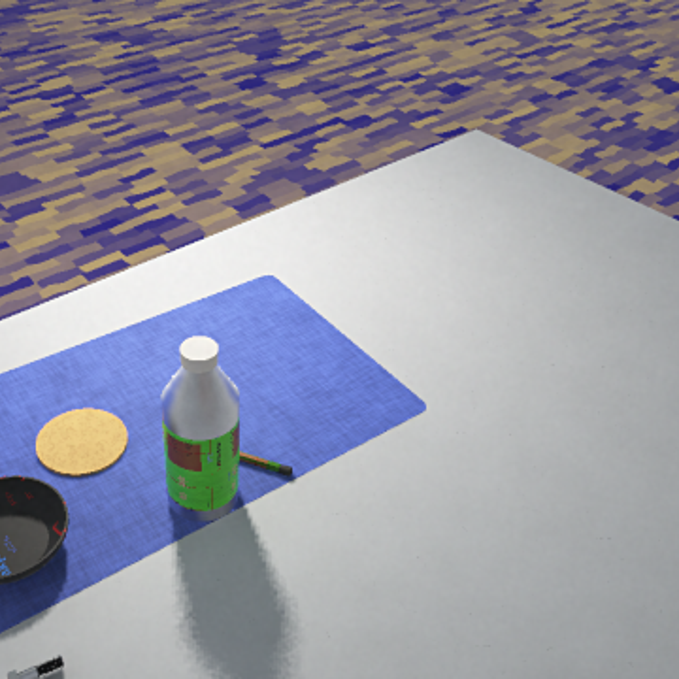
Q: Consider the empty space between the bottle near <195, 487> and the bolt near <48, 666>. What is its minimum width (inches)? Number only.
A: 6
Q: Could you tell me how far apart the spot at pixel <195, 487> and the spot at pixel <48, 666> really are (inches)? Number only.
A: 7
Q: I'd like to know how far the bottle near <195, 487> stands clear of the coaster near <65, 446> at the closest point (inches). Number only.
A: 2
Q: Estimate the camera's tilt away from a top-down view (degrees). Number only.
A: 51
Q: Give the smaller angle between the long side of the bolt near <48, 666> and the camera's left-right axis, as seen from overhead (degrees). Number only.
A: 32
